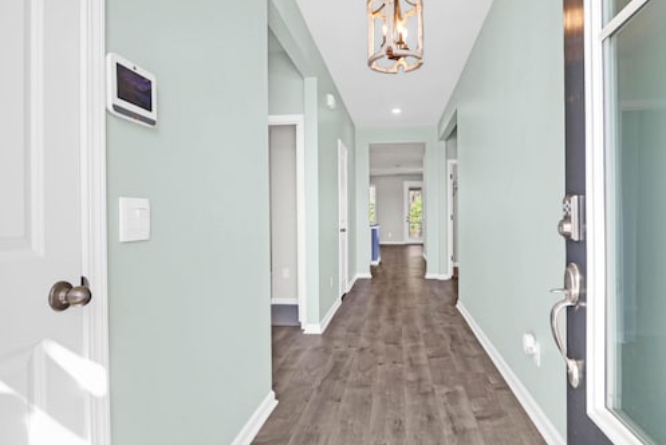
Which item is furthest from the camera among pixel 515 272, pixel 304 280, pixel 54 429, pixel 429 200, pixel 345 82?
pixel 429 200

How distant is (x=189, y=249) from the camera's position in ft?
4.58

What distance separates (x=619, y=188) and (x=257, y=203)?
1622mm

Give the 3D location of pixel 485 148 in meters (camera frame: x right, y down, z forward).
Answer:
(1.19, -0.58, 3.07)

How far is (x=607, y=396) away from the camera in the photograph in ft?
2.37

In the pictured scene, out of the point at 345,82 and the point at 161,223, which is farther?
the point at 345,82

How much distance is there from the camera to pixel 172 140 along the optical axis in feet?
4.22

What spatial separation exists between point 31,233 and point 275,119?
305cm

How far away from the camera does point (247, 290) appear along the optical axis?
1924 millimetres

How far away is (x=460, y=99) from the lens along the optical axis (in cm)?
420

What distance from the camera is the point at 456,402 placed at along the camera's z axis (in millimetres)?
2238

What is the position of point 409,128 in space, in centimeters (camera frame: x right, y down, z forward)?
(129, -159, 667)

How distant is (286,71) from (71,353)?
3.26 m

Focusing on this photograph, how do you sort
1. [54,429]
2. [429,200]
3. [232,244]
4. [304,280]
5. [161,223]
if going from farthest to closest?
[429,200]
[304,280]
[232,244]
[161,223]
[54,429]

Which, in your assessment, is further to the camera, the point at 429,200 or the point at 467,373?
the point at 429,200

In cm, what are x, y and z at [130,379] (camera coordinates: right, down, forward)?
(-53, 41, 109)

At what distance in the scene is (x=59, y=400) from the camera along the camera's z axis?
87cm

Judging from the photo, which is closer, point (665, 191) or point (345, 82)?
point (665, 191)

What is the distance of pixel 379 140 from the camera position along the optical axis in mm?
6797

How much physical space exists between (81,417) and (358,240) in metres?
6.15

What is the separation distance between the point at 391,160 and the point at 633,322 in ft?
30.5

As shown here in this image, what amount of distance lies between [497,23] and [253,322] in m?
2.45

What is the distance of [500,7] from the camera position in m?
2.55
